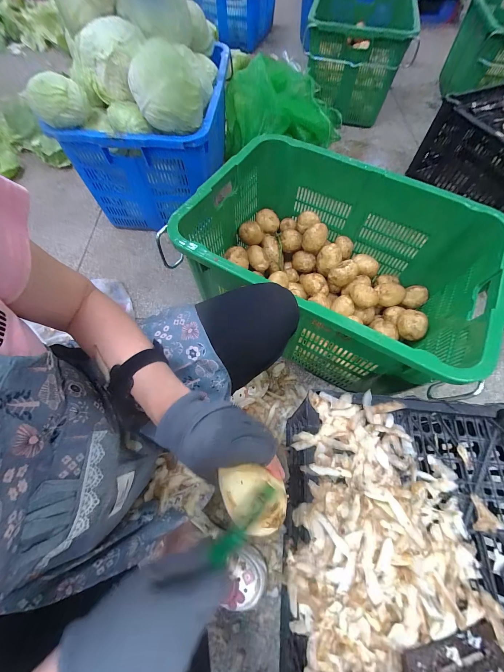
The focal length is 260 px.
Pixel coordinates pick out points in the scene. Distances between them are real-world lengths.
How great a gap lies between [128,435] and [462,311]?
28.32 inches

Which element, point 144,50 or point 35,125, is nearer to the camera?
point 144,50

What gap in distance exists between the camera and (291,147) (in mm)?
742

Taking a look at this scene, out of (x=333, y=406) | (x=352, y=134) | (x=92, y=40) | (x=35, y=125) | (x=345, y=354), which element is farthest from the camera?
(x=352, y=134)

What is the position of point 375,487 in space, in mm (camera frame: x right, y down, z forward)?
(193, 237, 413)

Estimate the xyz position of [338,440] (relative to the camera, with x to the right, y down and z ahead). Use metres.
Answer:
(0.147, 0.179, 0.451)

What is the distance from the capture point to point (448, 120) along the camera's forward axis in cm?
108.7

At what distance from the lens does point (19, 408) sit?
21.8cm

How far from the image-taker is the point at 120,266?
99.6 centimetres

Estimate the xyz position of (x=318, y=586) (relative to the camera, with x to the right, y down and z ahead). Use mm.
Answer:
(89, 336, 355)

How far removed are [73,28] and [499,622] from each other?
1477mm

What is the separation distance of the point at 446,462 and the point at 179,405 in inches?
18.03

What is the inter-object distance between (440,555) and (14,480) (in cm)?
52.8

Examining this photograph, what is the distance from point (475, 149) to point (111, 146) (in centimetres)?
132.9

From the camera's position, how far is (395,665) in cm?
33.3

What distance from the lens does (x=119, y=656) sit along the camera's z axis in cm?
18.1

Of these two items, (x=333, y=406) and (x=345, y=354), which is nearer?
(x=333, y=406)

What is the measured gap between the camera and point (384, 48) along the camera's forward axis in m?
1.339

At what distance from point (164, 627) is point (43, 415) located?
194mm

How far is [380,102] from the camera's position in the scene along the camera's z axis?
1586mm

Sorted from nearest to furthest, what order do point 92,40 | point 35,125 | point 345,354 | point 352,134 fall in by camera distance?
point 345,354, point 92,40, point 35,125, point 352,134

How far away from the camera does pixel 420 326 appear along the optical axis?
69.1 centimetres
